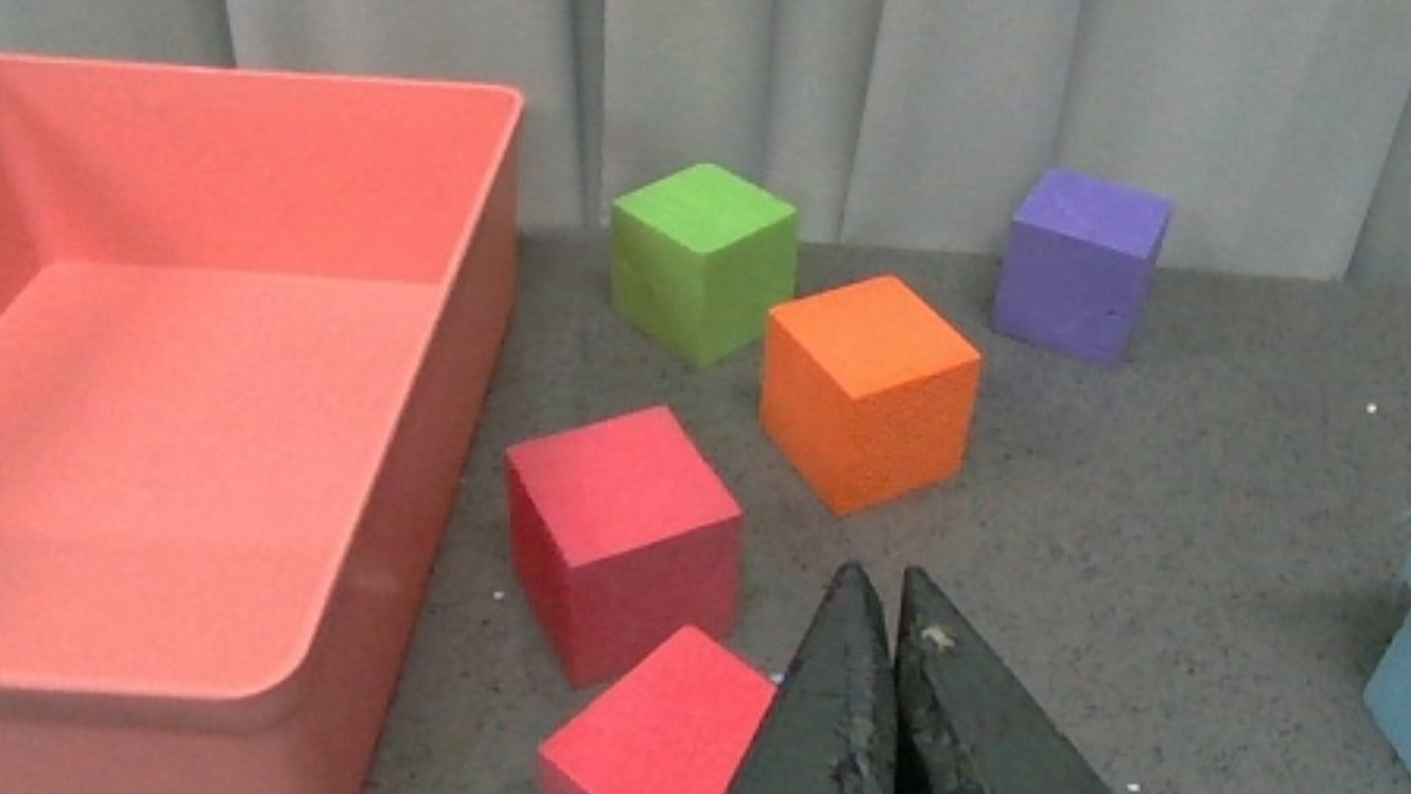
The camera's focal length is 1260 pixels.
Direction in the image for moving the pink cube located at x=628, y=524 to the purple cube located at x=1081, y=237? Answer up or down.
up
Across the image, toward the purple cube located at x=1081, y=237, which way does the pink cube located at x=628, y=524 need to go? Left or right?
right
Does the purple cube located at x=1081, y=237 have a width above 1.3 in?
yes
